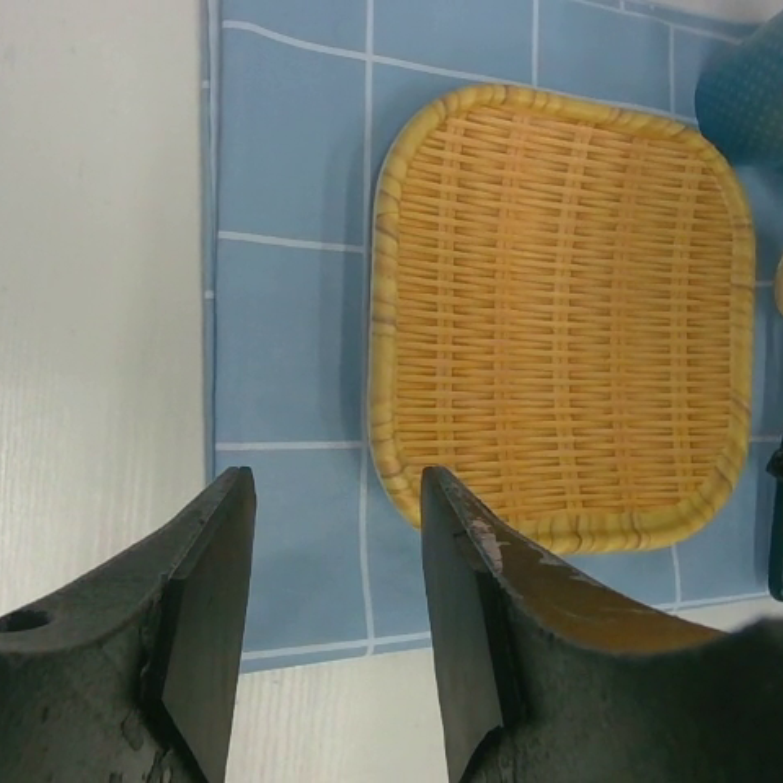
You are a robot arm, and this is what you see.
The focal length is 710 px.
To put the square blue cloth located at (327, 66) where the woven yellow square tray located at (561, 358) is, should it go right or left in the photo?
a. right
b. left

a.

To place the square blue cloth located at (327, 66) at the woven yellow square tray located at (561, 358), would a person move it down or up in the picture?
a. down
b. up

a.

